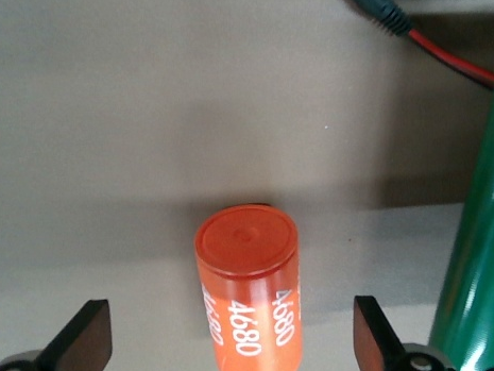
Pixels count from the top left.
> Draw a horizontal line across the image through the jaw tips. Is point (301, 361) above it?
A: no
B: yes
A
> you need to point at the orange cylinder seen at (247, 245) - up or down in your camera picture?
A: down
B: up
B
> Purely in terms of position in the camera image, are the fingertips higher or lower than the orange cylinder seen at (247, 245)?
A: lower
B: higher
A
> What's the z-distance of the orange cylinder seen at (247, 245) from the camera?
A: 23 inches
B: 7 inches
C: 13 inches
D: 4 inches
B
